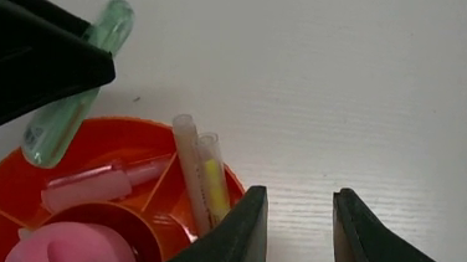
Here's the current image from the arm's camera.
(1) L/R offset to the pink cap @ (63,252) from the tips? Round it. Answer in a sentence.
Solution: Measured sideways from the fingers, the position of the pink cap @ (63,252) is 8 centimetres to the left.
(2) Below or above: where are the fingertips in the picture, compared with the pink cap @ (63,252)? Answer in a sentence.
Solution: In the picture, the fingertips are above the pink cap @ (63,252).
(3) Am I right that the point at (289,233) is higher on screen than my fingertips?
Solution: No.
